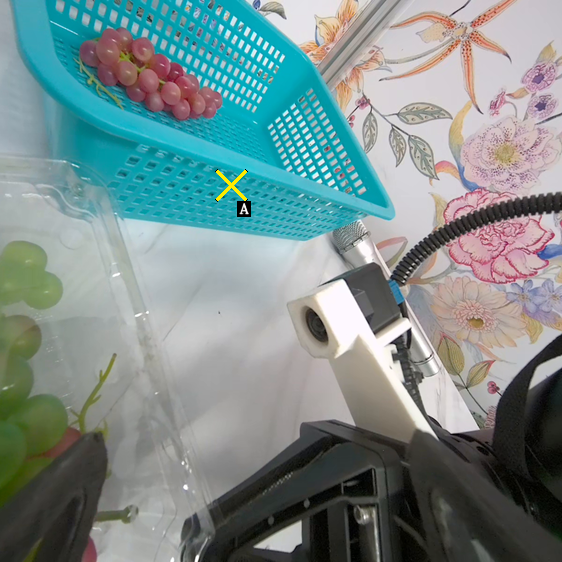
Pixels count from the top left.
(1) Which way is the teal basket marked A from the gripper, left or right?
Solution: Left
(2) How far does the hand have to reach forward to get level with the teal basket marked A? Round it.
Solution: Roughly 6in
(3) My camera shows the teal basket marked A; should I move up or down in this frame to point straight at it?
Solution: Up
